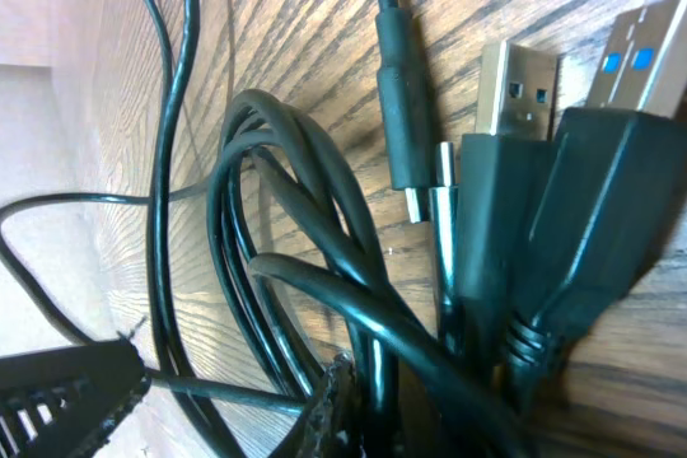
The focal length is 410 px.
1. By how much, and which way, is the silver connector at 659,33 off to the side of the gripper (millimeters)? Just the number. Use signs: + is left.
-35
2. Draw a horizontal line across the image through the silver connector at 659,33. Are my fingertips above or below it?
below
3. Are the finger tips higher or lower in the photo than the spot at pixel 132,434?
higher
